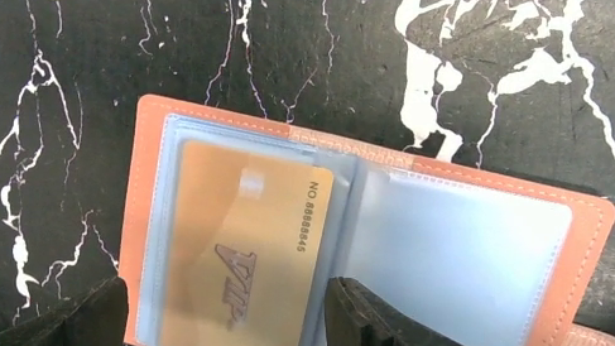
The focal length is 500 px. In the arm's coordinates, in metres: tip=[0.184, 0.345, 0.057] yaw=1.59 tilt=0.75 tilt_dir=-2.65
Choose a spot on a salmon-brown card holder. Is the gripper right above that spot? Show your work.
Salmon-brown card holder: at (249, 210)
Spot straight below the gripper: (261, 259)
Error right in the image ≈ -0.004 m
Error up in the image ≈ 0.018 m
Image right, in the arm's axes = (cos(yaw), sin(yaw)) = (cos(1.59), sin(1.59)) = (-0.019, 1.000)
Image up, in the arm's axes = (-sin(yaw), cos(yaw)) = (-1.000, -0.019)
Move = error right × image right + error up × image up = -0.004 × (-0.019, 1.000) + 0.018 × (-1.000, -0.019) = (-0.018, -0.004) m
New position = tip + move = (0.184, 0.345) + (-0.018, -0.004) = (0.166, 0.341) m
Distance to move = √((-0.018)² + (-0.004)²) = 0.018 m
Lined up (within 0.02 m)? 0.018 < 0.02, so yes
